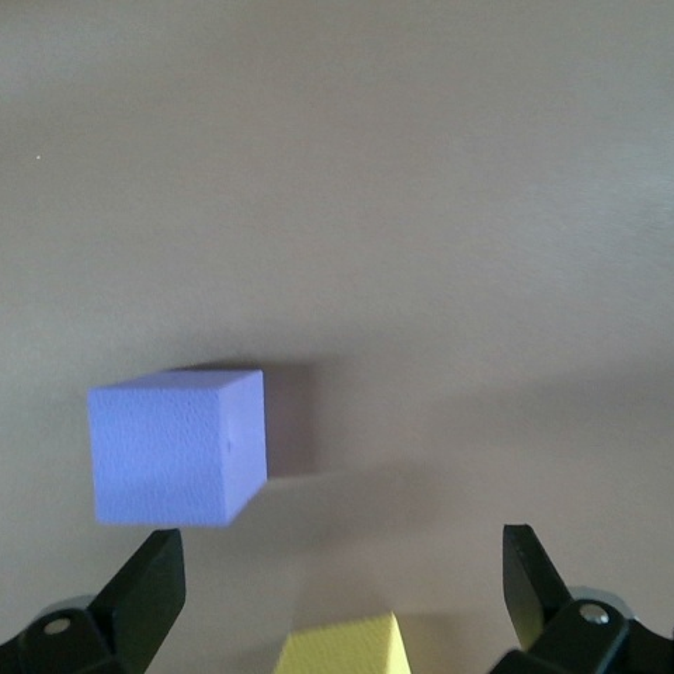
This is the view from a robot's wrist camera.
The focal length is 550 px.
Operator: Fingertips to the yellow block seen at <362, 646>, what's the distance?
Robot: 14.3 centimetres
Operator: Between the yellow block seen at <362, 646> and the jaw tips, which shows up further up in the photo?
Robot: the jaw tips
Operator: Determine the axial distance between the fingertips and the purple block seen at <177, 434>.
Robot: 6.9 centimetres
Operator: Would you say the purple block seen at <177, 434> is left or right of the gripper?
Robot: left
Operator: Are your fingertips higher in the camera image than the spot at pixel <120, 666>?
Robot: yes
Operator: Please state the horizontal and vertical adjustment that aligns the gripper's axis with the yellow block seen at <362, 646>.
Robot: 0.3 centimetres right / 10.6 centimetres down
